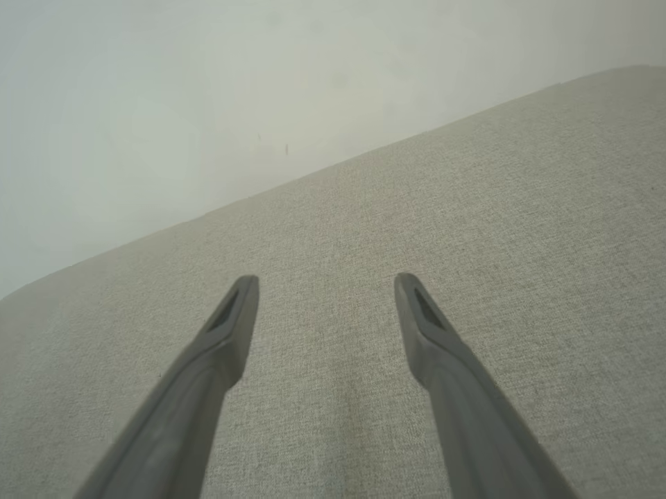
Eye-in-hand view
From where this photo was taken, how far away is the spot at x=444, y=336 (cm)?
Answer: about 8.2 centimetres
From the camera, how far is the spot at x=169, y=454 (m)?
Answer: about 0.055 metres
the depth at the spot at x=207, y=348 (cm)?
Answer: about 7.9 centimetres
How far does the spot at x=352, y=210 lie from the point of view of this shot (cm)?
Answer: about 30.0 centimetres
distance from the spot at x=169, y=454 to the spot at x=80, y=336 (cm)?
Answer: about 32.1 centimetres
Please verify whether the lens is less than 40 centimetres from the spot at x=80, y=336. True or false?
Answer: true
